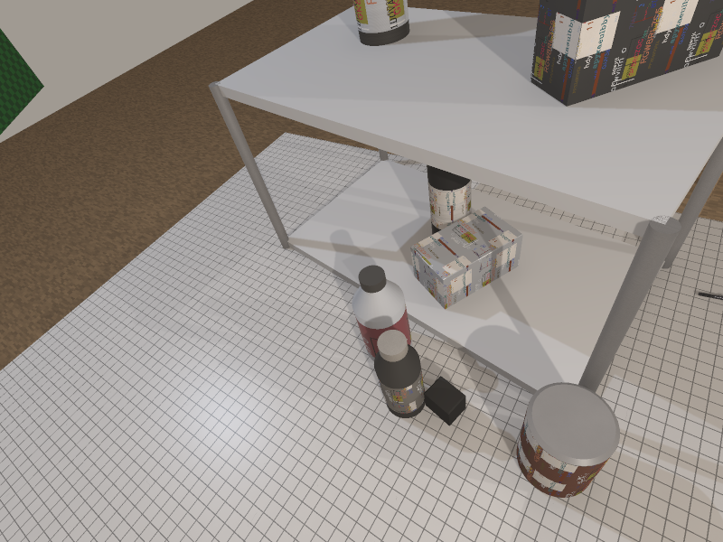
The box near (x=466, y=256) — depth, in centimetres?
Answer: 54.7 centimeters or so.
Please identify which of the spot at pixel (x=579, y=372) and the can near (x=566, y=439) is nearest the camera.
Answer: The nearer one is the can near (x=566, y=439).
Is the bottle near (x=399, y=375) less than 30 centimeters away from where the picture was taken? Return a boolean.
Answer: False
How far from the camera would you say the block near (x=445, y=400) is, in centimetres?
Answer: I'd say 46.9 centimeters.
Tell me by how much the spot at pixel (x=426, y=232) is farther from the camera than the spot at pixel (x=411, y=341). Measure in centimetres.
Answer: 12.5 centimeters.
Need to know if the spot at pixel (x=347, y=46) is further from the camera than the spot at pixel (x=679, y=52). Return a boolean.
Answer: True
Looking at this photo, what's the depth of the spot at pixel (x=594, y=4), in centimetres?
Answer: 29.6 centimeters from the camera.
